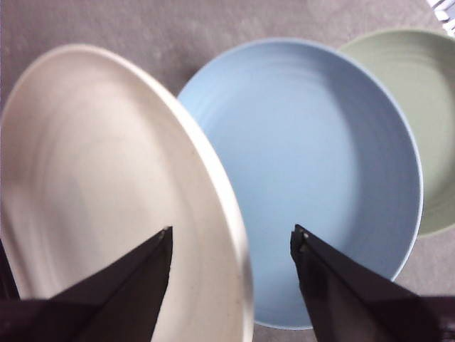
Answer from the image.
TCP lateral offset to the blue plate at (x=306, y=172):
right by 0.05 m
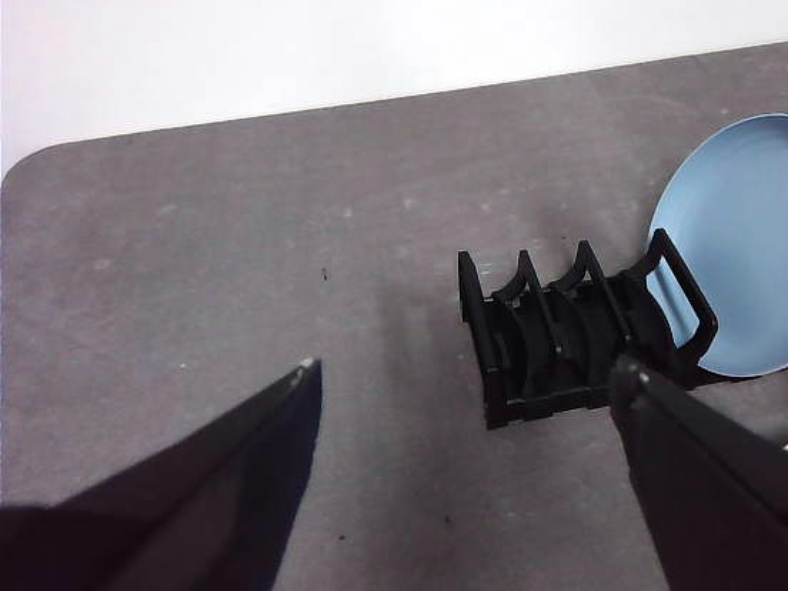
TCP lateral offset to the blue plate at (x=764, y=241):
right by 0.23 m
